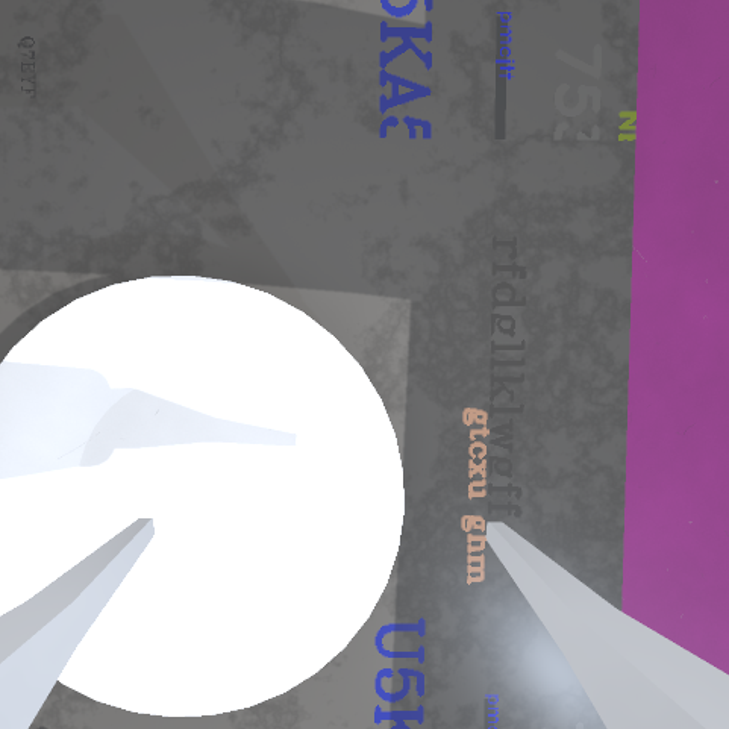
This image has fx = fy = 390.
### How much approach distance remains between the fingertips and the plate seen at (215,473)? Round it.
6 cm

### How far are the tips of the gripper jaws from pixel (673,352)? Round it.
18 cm

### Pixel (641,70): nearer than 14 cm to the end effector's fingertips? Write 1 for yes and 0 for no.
0

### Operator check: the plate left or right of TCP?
left

